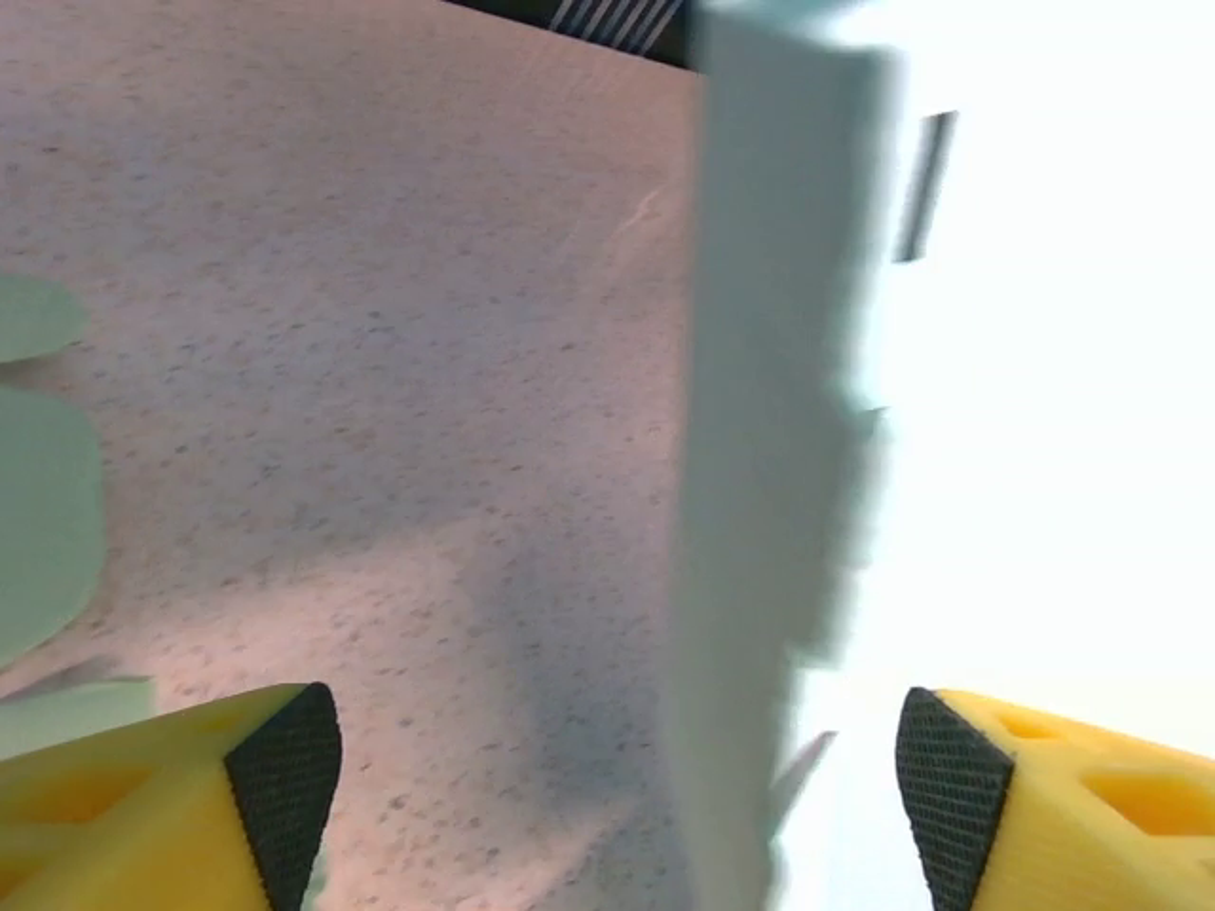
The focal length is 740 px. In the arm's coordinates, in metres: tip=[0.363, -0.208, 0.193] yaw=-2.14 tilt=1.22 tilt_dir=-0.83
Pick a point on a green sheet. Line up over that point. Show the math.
Green sheet: at (44, 317)
Where the gripper would land: (255, 885)
Error right in the picture ~ -0.120 m
Error up in the picture ~ 0.160 m
Picture right, in the arm's axes = (cos(yaw), sin(yaw)) = (cos(-2.14), sin(-2.14)) = (-0.539, -0.842)
Picture up, in the arm's axes = (-sin(yaw), cos(yaw)) = (0.842, -0.539)
Move = error right * picture right + error up * picture up = -0.120 * (-0.539, -0.842) + 0.160 * (0.842, -0.539) = (0.199, 0.015) m
Goal = tip + move = (0.363, -0.208) + (0.199, 0.015) = (0.562, -0.193) m
Length of the move = sqrt(0.199**2 + 0.015**2) = 0.200 m
Lined up before the move (within 0.02 m)? 0.200 >= 0.02, so no
